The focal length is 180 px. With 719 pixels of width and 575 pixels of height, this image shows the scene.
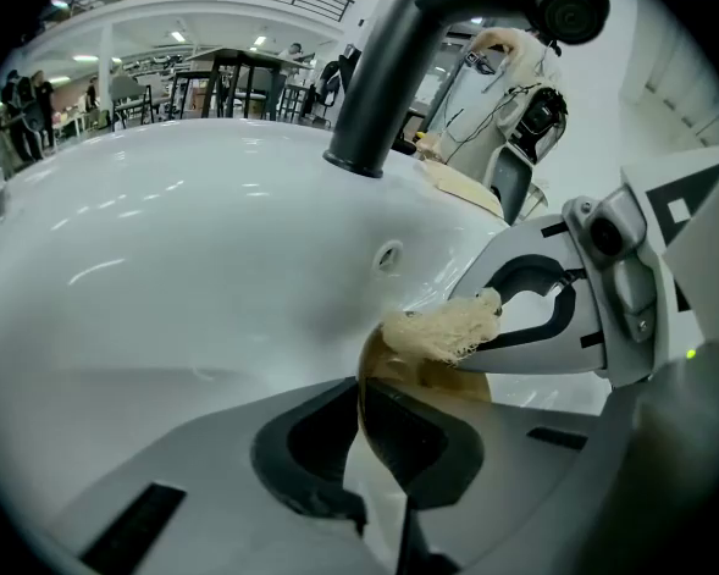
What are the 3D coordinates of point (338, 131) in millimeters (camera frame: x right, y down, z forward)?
(-13, -99, 96)

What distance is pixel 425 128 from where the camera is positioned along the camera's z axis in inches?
92.90

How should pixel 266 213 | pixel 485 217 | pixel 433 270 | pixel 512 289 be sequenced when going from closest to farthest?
pixel 266 213
pixel 512 289
pixel 433 270
pixel 485 217

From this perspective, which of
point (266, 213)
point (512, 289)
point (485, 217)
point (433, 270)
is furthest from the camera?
point (485, 217)

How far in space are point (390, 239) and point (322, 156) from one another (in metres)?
0.07

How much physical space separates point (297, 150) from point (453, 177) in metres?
0.20

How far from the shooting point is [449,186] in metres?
0.20

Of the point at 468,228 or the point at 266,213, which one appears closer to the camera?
the point at 266,213

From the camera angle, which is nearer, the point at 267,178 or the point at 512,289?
the point at 267,178

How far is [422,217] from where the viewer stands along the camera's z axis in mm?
137

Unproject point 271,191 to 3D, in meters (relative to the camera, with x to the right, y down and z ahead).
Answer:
(-0.044, -0.048, 0.081)

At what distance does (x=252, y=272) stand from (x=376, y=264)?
0.07 meters

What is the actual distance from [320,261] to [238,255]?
3.9cm

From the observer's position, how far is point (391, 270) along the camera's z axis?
0.12 metres

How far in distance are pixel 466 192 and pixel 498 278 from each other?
18.2cm

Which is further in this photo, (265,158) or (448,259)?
(448,259)

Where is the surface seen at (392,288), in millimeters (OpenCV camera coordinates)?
(23, 1, 129)

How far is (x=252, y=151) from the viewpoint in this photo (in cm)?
8.3

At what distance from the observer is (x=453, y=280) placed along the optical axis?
0.16 meters

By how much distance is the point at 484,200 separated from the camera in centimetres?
24.2

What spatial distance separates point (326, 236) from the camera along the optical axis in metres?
0.09

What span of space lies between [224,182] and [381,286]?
10.8cm

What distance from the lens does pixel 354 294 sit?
10.9 centimetres
